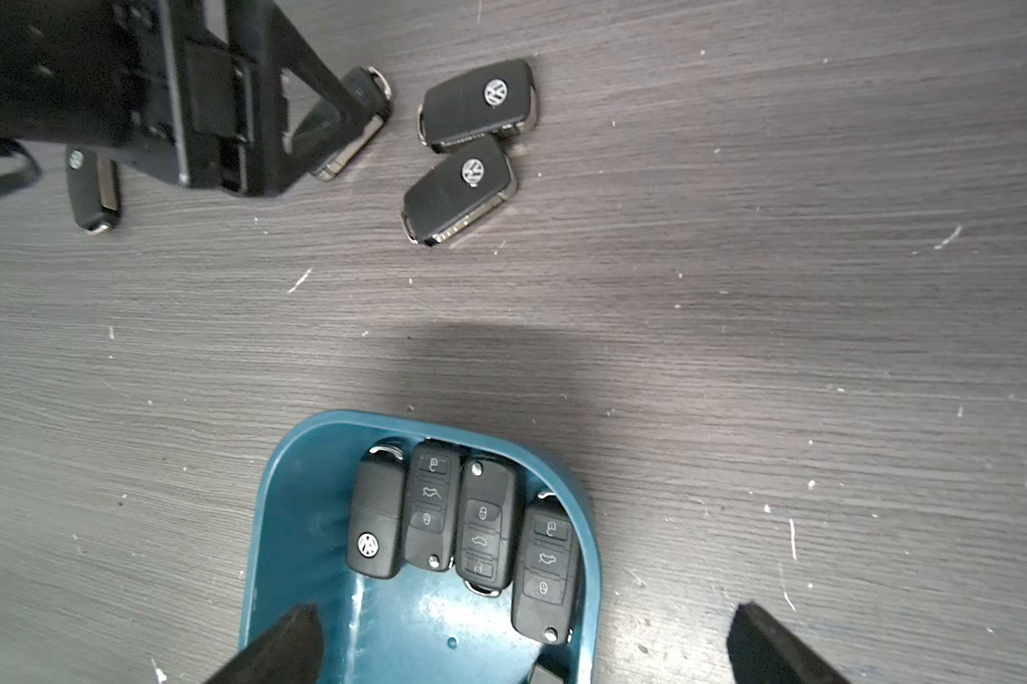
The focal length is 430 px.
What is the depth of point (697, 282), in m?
0.21
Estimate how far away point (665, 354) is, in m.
0.21
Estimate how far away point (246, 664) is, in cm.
7.3
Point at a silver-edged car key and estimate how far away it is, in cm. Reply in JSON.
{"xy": [490, 501], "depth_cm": 21.3}
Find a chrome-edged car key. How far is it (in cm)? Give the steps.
Pixel: (486, 101)
Endpoints: (417, 120), (535, 91)
Size in the image = √((535 − 417)² + (120 − 91)²) = 122 px
Real size ≈ 6.9 cm
Distance from the camera = focal length × real size ÷ size in the image = 430 × 6.9 ÷ 122 = 24.3 cm
